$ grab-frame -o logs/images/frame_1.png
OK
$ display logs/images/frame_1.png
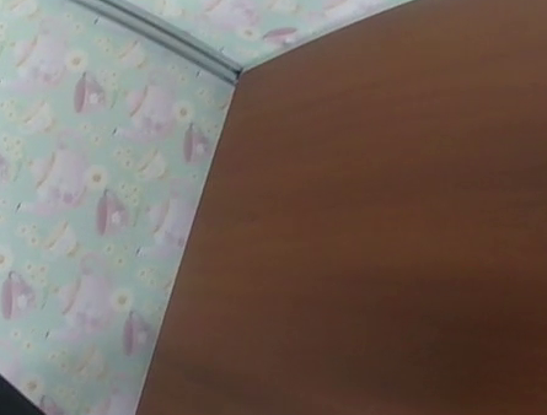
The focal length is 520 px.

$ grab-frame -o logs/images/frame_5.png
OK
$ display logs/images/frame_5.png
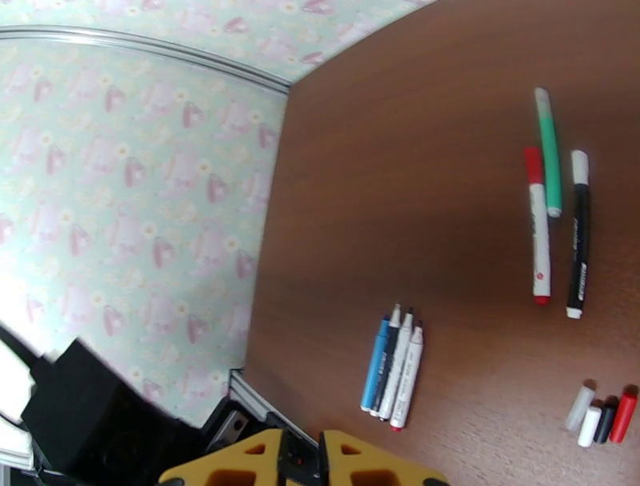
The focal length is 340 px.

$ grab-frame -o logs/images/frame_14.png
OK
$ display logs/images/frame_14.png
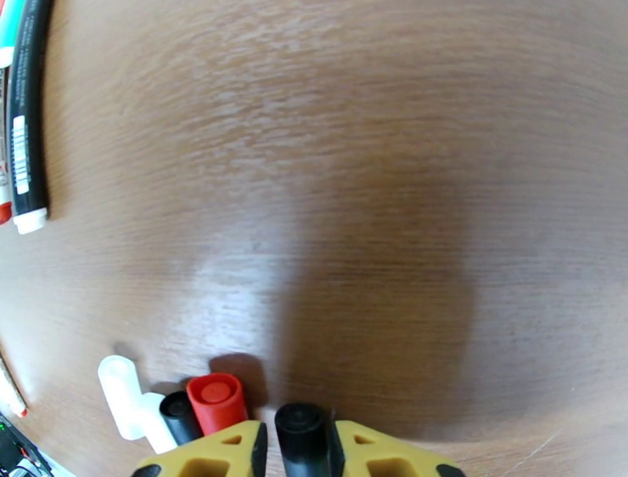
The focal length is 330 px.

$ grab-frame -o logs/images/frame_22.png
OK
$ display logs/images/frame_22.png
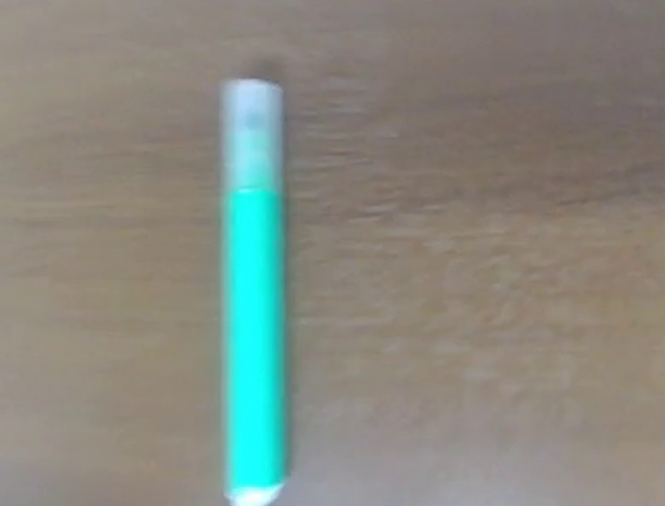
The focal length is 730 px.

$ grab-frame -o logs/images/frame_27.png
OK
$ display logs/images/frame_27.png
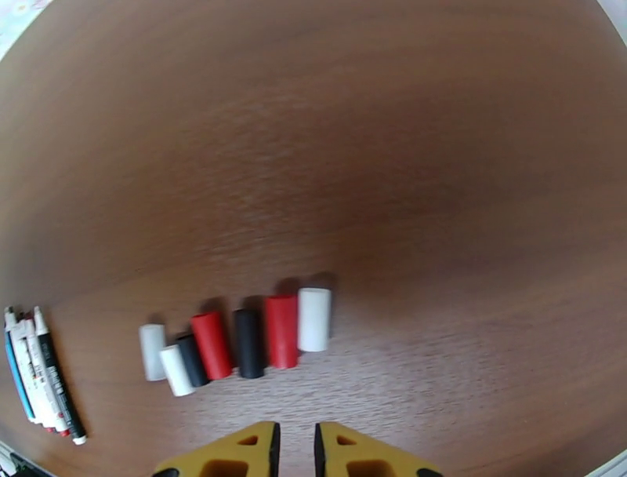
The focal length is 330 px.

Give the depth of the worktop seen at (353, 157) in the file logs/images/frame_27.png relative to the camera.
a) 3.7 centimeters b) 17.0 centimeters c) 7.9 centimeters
b)
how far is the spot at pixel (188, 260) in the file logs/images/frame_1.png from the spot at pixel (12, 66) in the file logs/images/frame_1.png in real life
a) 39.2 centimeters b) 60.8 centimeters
a)
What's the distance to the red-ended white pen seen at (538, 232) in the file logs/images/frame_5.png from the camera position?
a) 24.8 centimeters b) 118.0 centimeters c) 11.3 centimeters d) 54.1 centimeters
a)
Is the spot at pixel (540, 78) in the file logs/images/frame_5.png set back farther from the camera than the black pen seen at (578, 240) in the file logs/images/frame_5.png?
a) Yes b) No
a)
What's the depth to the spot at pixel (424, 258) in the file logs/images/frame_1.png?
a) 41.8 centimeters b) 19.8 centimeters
a)
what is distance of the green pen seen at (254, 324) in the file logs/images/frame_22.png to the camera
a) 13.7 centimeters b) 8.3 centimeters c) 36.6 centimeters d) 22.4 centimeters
d)
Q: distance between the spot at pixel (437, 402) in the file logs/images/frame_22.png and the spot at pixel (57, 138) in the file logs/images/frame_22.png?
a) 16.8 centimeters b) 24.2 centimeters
a)
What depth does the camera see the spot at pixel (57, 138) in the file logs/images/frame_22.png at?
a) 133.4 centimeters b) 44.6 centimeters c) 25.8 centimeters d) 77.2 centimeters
c)
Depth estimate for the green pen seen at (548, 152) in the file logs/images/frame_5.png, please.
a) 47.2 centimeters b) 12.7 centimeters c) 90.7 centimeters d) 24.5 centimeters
d)
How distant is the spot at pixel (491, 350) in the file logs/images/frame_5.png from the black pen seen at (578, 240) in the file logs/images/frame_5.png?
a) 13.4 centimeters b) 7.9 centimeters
a)
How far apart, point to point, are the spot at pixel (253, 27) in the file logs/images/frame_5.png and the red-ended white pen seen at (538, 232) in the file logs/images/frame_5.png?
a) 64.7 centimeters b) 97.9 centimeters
a)
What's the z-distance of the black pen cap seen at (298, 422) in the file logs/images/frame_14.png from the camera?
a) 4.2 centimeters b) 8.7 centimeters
b)
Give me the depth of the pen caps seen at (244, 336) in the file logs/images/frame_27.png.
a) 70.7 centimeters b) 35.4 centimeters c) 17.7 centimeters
c)
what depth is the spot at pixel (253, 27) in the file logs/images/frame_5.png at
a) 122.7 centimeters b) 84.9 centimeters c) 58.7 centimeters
c)
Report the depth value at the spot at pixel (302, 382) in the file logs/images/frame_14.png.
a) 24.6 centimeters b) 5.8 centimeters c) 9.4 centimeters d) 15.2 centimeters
c)
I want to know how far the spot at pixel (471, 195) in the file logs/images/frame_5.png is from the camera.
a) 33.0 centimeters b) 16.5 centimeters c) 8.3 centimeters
a)
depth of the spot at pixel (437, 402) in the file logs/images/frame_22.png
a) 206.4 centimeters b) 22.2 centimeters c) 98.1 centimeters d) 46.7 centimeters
b)
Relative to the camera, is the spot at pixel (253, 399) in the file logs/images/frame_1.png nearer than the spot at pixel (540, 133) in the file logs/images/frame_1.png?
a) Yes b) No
b)
